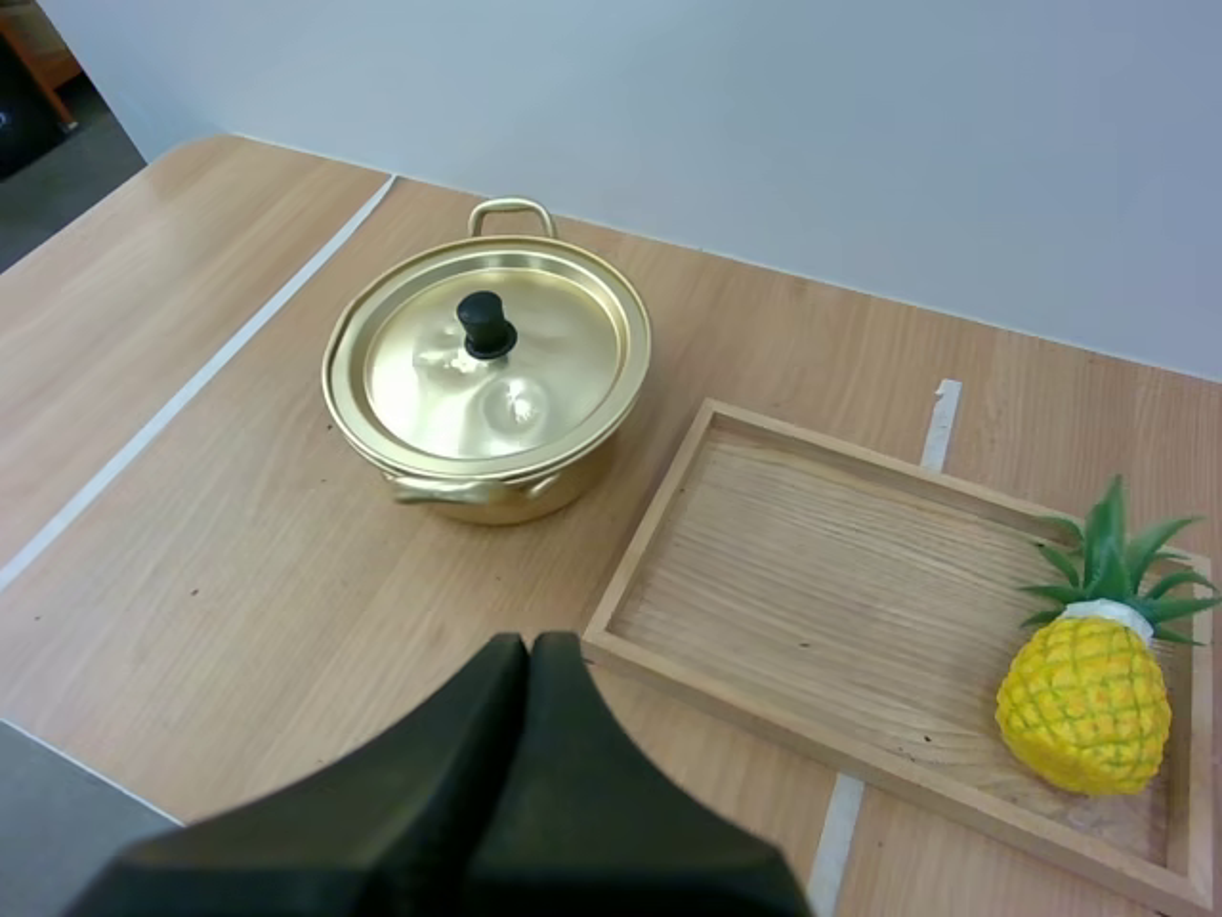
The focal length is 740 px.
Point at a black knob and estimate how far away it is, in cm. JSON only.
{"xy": [485, 325], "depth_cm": 35.9}
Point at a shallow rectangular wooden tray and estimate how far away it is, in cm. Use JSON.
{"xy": [823, 595], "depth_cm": 36.6}
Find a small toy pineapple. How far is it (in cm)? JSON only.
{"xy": [1081, 696], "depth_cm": 27.6}
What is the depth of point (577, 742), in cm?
8.0
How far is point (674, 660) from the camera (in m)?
0.35
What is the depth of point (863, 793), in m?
0.32
